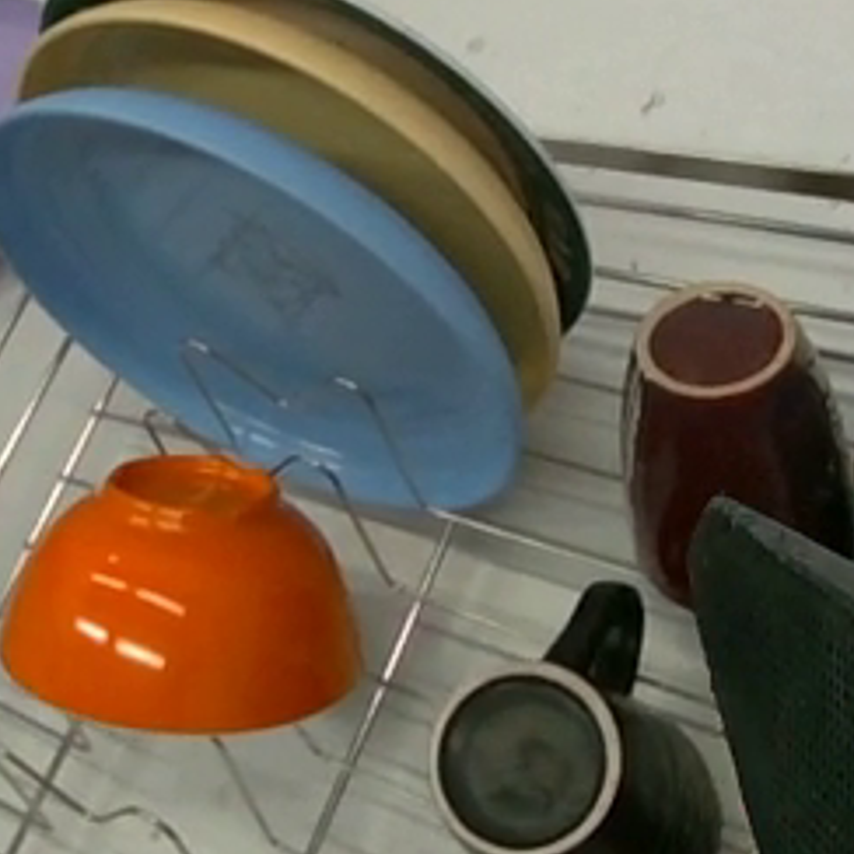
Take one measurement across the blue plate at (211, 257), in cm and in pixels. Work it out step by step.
Real span ≈ 18.2 cm
Opposite edges: (12, 114), (509, 478)
Span in pixels = √((509 − 12)² + (478 − 114)²) = 616 px
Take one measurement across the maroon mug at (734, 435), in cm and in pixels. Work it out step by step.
Real span ≈ 5.4 cm
Opposite edges: (629, 457), (835, 415)
Span in pixels = √((835 − 629)² + (457 − 415)²) = 210 px
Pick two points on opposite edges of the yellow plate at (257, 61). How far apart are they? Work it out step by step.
Real span ≈ 15.3 cm
Opposite edges: (91, 9), (555, 290)
Span in pixels = √((555 − 91)² + (290 − 9)²) = 542 px
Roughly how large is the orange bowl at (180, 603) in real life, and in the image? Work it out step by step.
Real span ≈ 10.2 cm
Opposite edges: (12, 595), (348, 595)
Span in pixels = 348 − 12 = 336 px
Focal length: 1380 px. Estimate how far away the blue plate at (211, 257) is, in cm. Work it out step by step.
Distance = focal length × real span / span in pixels = 1380 × 18.2 / 616 = 40.8 cm
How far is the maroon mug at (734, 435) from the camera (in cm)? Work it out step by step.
Distance = focal length × real span / span in pixels = 1380 × 5.4 / 210 = 35.5 cm
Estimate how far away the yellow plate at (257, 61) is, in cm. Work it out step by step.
Distance = focal length × real span / span in pixels = 1380 × 15.3 / 542 = 39.0 cm
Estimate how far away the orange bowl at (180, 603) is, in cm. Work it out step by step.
Distance = focal length × real span / span in pixels = 1380 × 10.2 / 336 = 41.9 cm
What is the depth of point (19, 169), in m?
0.431
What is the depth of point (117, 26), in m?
0.389
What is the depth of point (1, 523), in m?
0.586
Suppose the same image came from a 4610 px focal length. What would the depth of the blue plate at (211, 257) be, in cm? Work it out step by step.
Distance = focal length × real span / span in pixels = 4610 × 18.2 / 616 = 136.2 cm
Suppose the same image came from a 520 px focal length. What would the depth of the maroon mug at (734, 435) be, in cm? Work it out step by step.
Distance = focal length × real span / span in pixels = 520 × 5.4 / 210 = 13.4 cm
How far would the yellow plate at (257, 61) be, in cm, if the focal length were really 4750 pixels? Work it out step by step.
Distance = focal length × real span / span in pixels = 4750 × 15.3 / 542 = 134.1 cm
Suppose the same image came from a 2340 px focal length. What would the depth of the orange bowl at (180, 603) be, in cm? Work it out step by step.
Distance = focal length × real span / span in pixels = 2340 × 10.2 / 336 = 71.0 cm
